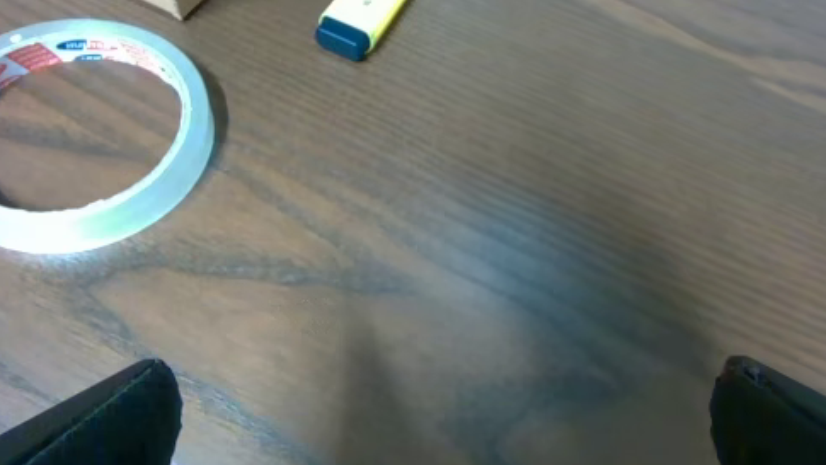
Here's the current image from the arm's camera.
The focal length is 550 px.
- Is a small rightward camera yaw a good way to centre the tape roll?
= no
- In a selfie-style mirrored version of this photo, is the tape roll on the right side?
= yes
